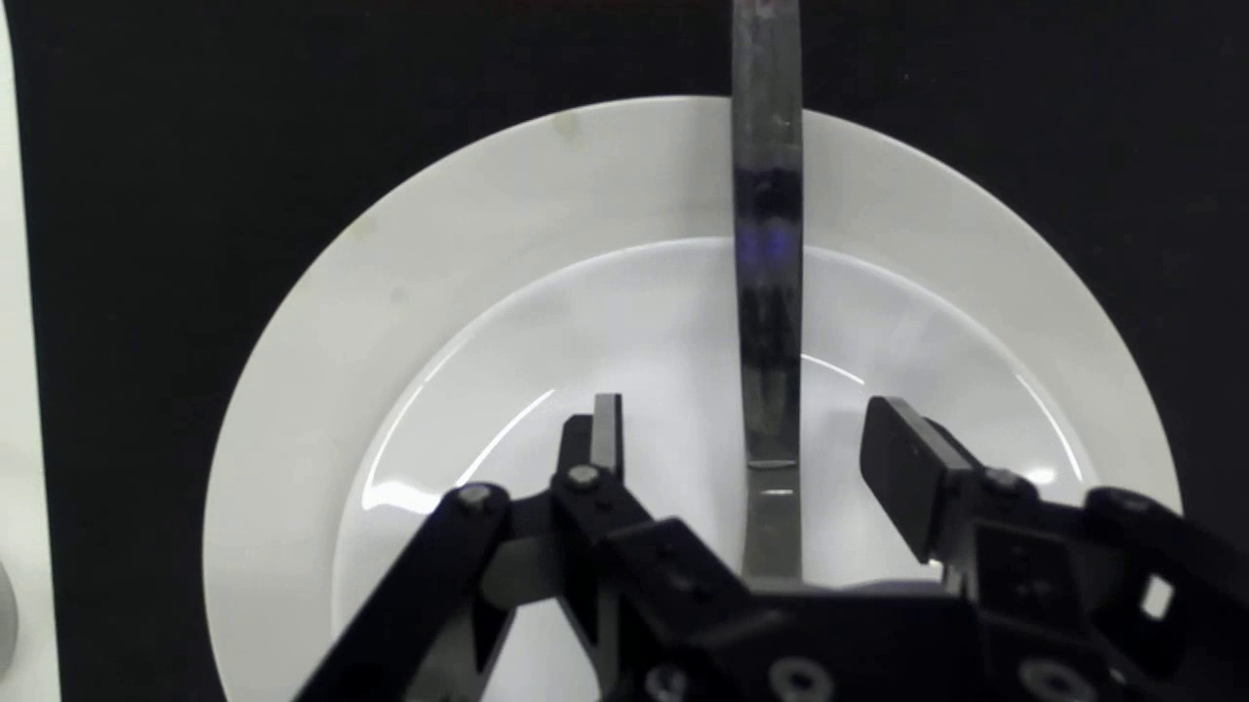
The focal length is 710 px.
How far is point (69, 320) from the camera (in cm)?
19.9
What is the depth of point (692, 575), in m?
0.092
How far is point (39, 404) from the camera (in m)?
0.203
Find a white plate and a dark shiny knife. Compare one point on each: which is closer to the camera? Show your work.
White plate: at (283, 430), depth ≈ 17.9 cm
Dark shiny knife: at (769, 292), depth ≈ 15.6 cm
Comparison: 15.6 < 17.9
Closer: dark shiny knife
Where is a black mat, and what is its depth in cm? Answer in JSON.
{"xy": [128, 292], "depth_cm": 19.6}
